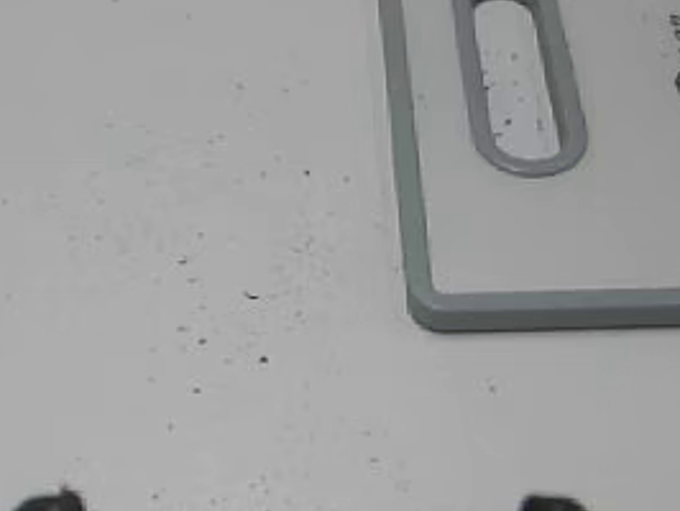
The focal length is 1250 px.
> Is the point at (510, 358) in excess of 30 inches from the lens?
No
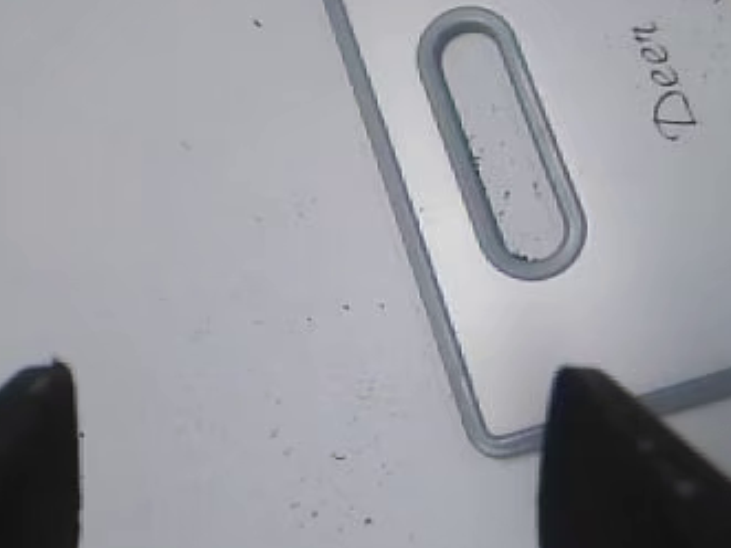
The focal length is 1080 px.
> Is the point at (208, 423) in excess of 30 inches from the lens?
No
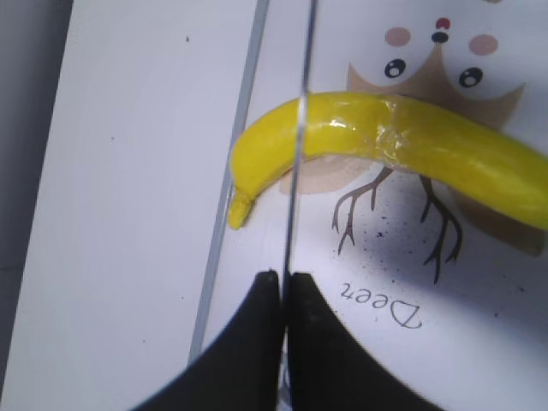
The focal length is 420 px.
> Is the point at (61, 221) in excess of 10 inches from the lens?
Yes
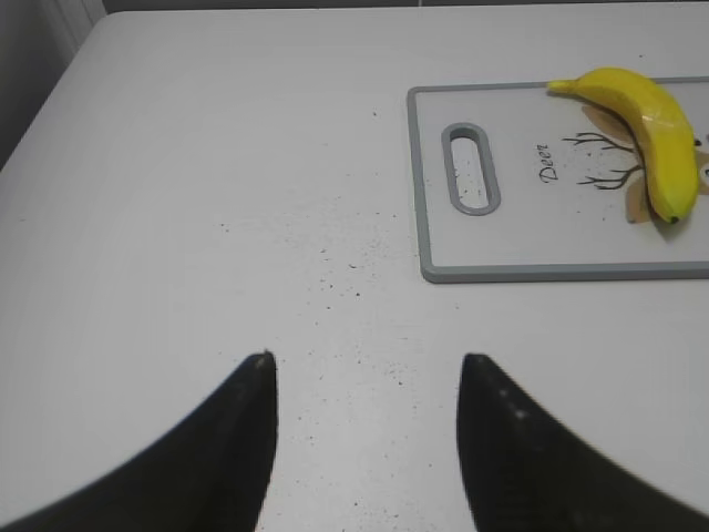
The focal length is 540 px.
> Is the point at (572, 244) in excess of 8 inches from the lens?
Yes
